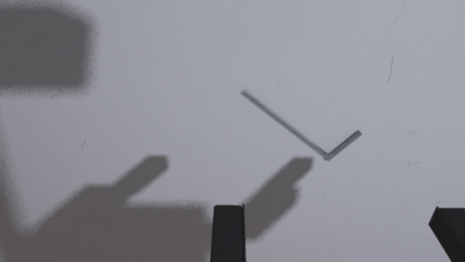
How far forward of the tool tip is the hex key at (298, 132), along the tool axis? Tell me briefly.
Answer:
Roughly 8.5 cm ahead of the tips.
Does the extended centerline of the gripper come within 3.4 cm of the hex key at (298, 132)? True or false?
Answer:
true
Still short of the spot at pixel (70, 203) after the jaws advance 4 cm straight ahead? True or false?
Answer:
true
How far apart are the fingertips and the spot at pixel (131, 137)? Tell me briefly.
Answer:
Around 13.6 cm, I'd say.
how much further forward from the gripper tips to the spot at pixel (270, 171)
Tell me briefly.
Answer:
The spot at pixel (270, 171): 8.7 cm.
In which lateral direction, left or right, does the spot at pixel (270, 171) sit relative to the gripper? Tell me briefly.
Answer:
It's left for the spot at pixel (270, 171).
